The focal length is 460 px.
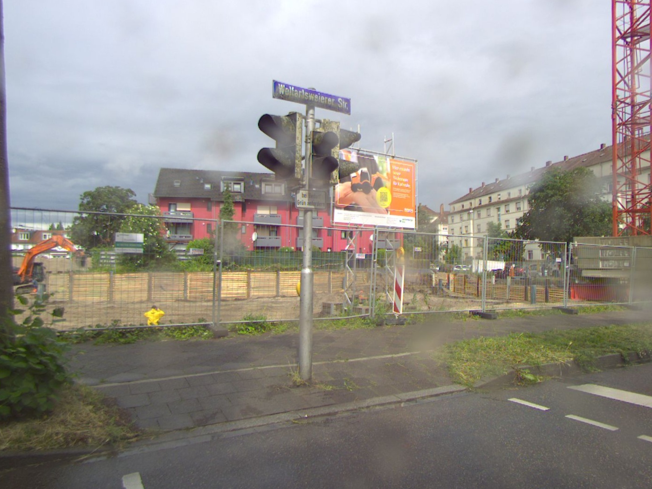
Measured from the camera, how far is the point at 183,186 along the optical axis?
196 ft

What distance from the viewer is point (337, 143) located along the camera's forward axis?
18.2ft

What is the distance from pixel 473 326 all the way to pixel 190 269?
36.2m

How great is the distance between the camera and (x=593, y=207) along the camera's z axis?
126 ft

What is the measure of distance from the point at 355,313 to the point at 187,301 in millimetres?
28201

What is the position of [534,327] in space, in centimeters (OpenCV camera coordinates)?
(410, 158, 893)

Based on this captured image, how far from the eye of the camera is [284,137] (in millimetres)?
5533

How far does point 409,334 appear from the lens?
32.8ft

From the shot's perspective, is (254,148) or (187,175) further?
(187,175)

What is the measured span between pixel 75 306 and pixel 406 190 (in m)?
27.8

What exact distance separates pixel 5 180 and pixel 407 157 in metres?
11.1

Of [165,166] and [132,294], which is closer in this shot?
[132,294]

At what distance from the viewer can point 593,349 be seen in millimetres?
7249

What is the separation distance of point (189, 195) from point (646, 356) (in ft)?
187

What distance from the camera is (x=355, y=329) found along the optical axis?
29.1 ft

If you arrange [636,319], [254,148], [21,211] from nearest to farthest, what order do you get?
1. [254,148]
2. [21,211]
3. [636,319]

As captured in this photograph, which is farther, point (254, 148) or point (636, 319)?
point (636, 319)

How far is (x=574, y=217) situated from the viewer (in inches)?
1596

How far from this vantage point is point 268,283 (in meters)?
45.7

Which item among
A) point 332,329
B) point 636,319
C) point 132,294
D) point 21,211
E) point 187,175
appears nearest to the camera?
point 21,211

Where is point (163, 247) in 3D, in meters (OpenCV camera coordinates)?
(-14.74, 0.27, 41.93)

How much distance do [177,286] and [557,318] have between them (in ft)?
118

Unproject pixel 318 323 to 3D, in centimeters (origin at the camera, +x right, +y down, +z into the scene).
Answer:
(-15, 150, 913)
